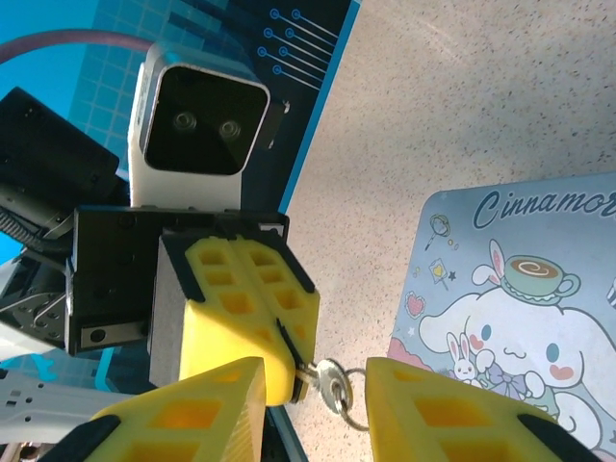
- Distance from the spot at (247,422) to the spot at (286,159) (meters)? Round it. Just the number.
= 0.75
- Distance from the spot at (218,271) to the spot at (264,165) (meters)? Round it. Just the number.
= 0.68
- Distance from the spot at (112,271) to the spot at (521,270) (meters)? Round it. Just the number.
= 0.19
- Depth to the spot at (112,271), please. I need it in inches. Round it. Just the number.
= 6
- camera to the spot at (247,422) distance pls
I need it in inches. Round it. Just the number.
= 3
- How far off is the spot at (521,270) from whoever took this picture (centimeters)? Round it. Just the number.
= 19
